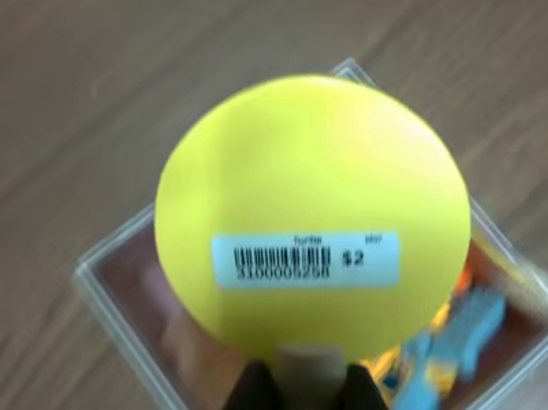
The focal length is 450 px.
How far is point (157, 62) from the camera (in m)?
0.351
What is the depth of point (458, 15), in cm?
36.1
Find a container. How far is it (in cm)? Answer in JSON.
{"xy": [187, 366], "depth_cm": 24.4}
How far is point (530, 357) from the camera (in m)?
0.242
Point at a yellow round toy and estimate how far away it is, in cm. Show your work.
Position in the image: (314, 209)
Endpoints: (155, 214), (469, 220)
Apparent span = √((469 - 155)² + (220 - 214)²) = 314 px
Physical span ≈ 5.8 cm
Distance from the camera = focal length × physical span / apparent span = 450 × 5.8 / 314 = 8.3 cm
